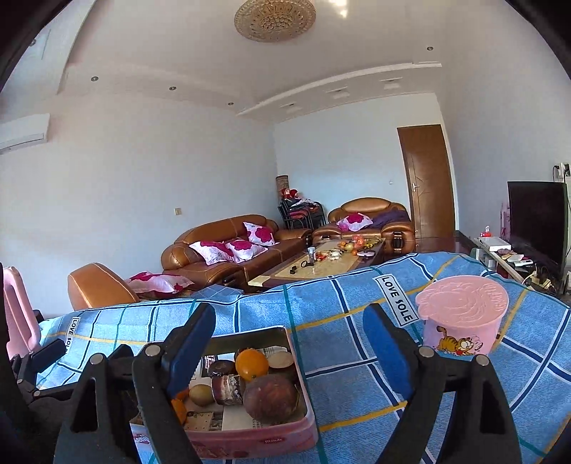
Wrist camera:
Q: How far from the spot at pixel column 177, row 106 is the spot at pixel column 278, row 130?
(A) 4.6 m (B) 2.4 m
A: B
Q: Which would the camera see as farther away: the spot at pixel column 392, row 146 or the spot at pixel column 177, row 106?
(A) the spot at pixel column 392, row 146 (B) the spot at pixel column 177, row 106
A: A
Q: Figure out the depth difference between the spot at pixel column 383, row 113 and the closer spot at pixel column 251, row 260
(A) 0.9 m (B) 0.5 m (C) 0.3 m
A: A
Q: How far back from the lens is the spot at pixel column 257, row 326?
(A) 0.3 m (B) 0.6 m (C) 0.1 m
A: A
Q: Estimate depth: the spot at pixel column 278, row 130.
(A) 4.3 m (B) 1.1 m (C) 2.2 m
A: A
Q: Give me the direct distance from the spot at pixel column 257, row 326 to the spot at pixel column 392, row 146.
(A) 7.7 m (B) 4.2 m (C) 2.3 m
A: B
